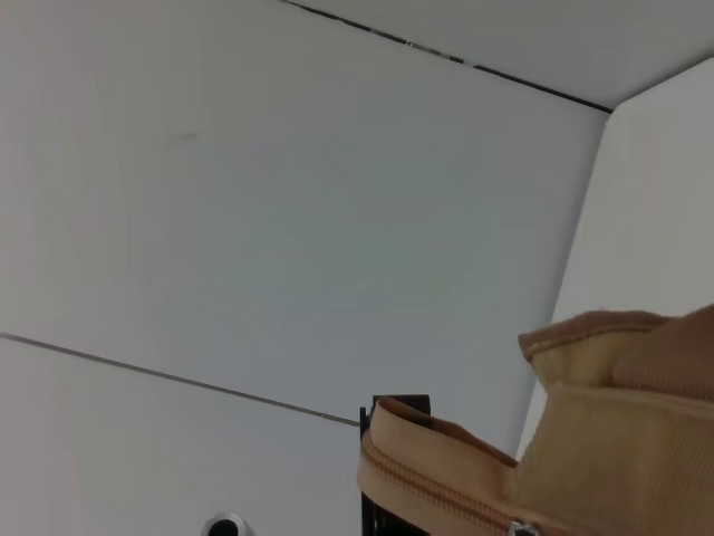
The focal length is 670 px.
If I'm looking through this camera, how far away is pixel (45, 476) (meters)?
Looks like 0.643 m.

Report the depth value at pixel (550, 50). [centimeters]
Its depth is about 63.7 cm.

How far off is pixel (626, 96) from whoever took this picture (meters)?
Its depth is about 0.686 m.

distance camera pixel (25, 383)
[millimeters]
Maybe 643 mm.

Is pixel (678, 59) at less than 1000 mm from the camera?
yep

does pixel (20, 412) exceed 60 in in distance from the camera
nope

